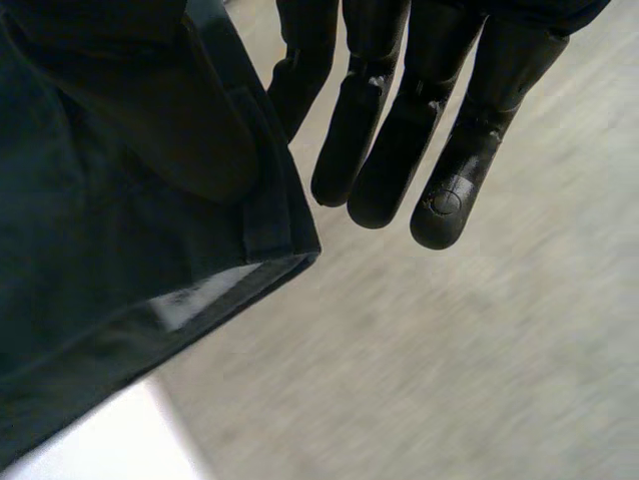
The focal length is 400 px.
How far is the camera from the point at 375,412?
2.196ft

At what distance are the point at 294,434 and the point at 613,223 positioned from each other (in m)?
0.66

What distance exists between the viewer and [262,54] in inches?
34.31

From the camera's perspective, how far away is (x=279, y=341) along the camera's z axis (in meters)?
0.72

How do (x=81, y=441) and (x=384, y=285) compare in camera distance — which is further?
(x=384, y=285)

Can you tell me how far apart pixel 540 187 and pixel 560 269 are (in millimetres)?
148

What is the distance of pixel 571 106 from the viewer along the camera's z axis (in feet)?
2.39

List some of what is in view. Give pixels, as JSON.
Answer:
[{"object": "shorts", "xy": [99, 251]}]

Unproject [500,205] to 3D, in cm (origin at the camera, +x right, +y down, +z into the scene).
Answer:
(32.6, -6.2, 71.3)

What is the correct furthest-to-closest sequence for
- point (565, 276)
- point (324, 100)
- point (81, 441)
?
point (324, 100) → point (565, 276) → point (81, 441)

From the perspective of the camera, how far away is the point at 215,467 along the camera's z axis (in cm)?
69.1

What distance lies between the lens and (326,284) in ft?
2.41

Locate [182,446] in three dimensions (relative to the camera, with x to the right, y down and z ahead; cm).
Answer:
(-24.0, 36.2, 68.8)

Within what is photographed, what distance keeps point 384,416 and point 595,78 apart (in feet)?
2.39

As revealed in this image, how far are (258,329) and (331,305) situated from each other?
14.2cm

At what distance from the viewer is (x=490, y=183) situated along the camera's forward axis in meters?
0.72

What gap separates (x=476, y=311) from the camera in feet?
2.23

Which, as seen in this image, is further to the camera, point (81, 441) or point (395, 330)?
point (395, 330)
